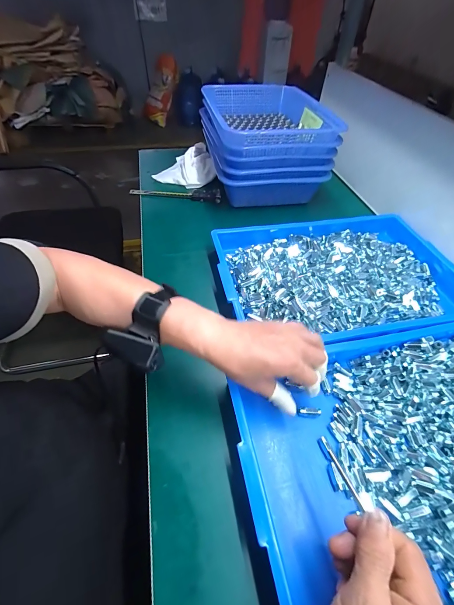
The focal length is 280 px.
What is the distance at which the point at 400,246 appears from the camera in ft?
1.910

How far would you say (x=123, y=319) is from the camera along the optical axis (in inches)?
13.45

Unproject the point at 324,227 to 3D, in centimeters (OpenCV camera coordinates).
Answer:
(20.5, -15.8, 59.9)

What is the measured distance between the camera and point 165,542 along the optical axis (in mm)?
289

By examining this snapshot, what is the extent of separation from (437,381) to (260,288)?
27.9cm

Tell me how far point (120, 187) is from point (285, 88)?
5.502 ft

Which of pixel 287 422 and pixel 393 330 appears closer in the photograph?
pixel 287 422

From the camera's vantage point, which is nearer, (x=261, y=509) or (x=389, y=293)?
(x=261, y=509)

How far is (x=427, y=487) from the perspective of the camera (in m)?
0.305

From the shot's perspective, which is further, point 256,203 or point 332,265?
point 256,203

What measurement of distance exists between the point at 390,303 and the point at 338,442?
0.822ft

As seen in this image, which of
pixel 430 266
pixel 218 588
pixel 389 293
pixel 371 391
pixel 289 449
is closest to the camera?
pixel 218 588

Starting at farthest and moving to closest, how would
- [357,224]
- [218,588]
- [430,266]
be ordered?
[357,224]
[430,266]
[218,588]

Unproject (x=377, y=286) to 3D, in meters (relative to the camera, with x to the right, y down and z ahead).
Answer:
(0.260, -0.028, 0.490)

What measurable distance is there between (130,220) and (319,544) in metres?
1.485

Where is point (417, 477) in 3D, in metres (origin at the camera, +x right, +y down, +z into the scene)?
(0.212, 0.194, 0.316)

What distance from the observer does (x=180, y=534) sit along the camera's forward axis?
0.293 m

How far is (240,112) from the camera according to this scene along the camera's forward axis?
80.0 centimetres

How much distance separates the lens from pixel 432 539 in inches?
10.81

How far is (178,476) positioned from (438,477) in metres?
0.290

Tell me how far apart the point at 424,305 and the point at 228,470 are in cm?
41.8

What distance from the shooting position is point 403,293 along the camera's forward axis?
19.30 inches

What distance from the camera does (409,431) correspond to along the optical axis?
1.174 ft
